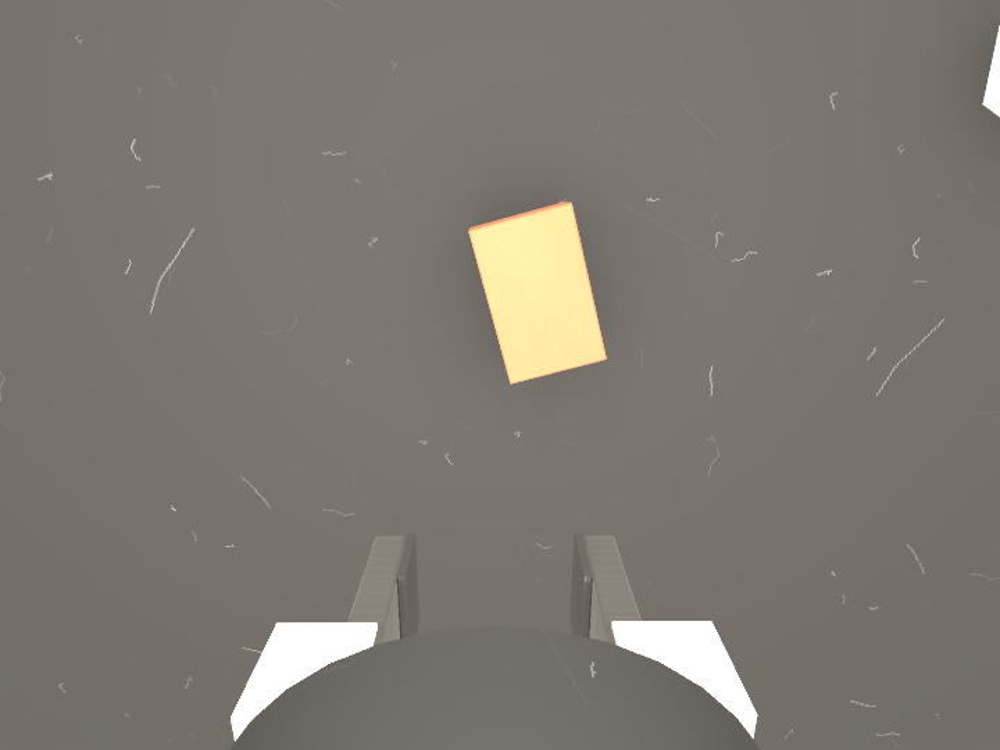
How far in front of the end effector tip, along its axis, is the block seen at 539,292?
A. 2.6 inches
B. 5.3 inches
A.
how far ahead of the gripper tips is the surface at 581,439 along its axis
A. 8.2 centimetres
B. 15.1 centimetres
A.
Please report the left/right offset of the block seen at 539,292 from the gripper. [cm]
right: 1.3 centimetres
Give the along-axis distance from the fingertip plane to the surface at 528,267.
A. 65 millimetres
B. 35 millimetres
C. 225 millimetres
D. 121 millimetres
A.
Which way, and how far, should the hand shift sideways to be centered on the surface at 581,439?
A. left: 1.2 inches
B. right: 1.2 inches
B.
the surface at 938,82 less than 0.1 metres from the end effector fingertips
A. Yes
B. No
B.
